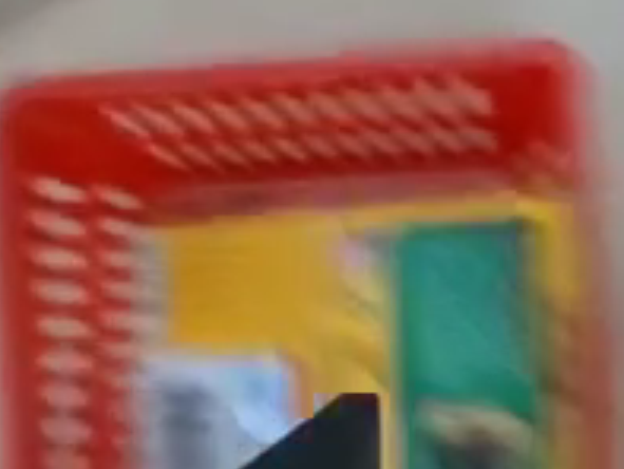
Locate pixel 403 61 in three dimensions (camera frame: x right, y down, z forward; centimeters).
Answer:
(1.7, -3.2, 18.8)

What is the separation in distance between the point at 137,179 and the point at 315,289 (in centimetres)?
4.8

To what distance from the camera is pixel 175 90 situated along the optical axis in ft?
0.640

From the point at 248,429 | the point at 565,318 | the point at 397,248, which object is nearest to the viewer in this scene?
the point at 565,318

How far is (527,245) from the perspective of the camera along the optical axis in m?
0.186

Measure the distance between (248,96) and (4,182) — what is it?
49 millimetres

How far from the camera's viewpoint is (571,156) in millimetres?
180

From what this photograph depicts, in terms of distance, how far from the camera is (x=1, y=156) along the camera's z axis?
0.659ft

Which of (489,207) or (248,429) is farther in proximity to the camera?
(248,429)

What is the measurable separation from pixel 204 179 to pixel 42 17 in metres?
0.065

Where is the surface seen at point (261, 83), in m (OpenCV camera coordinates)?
(-0.009, -0.028, 0.193)

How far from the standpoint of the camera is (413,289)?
0.200 meters

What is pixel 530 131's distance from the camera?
0.201 m

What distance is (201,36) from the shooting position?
0.255 metres

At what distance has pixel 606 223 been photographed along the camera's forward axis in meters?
0.236

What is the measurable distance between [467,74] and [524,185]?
44mm

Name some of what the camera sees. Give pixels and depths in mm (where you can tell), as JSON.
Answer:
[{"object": "yellow-green printed box", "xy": [350, 369], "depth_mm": 211}, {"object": "red mesh basket", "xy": [289, 112]}]
